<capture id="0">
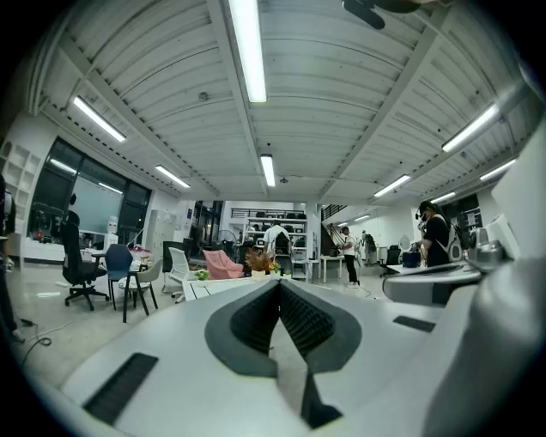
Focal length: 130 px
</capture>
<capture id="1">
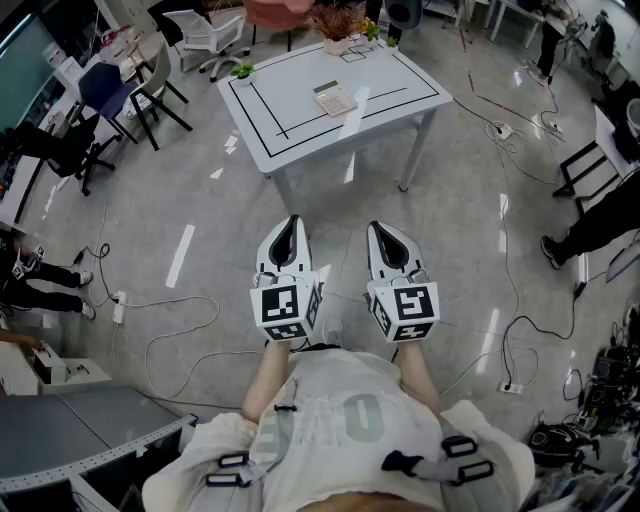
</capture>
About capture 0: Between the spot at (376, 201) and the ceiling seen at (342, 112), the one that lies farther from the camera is the spot at (376, 201).
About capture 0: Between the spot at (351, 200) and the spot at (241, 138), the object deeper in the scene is the spot at (351, 200).
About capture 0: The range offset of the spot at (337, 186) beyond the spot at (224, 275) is 141 cm.
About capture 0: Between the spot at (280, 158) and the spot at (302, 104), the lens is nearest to the spot at (302, 104).
